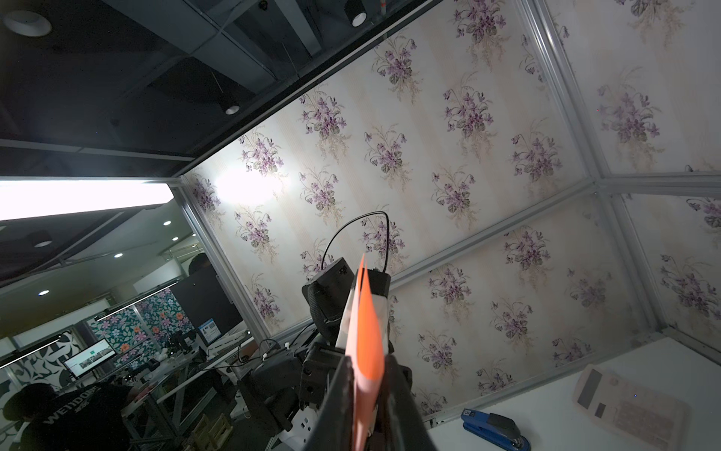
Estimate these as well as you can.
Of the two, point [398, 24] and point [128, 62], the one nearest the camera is point [398, 24].
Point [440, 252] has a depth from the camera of 724 millimeters.
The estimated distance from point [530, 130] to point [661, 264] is 422 millimeters.
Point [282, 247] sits 776 millimeters from the camera.
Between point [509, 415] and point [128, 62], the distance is 3425 millimeters.
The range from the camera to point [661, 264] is 599 millimeters.
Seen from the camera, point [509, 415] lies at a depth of 632 millimeters.
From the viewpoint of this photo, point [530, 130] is 655 millimeters away.
